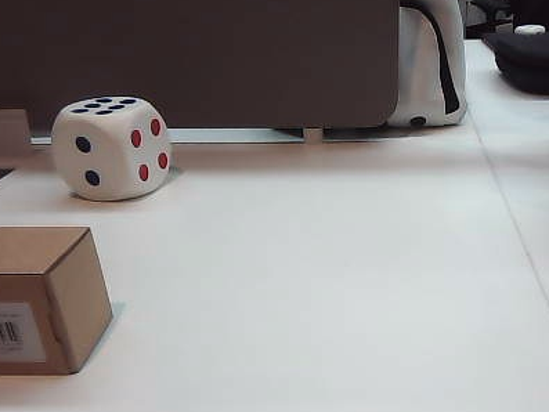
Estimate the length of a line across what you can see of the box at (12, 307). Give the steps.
Real span ≈ 8.9 cm
Edge pixels: (12, 227), (12, 373)
Span in pixels = 373 - 227 = 146 px
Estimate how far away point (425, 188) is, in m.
0.62
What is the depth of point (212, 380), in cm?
36.2
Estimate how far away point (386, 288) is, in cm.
45.2
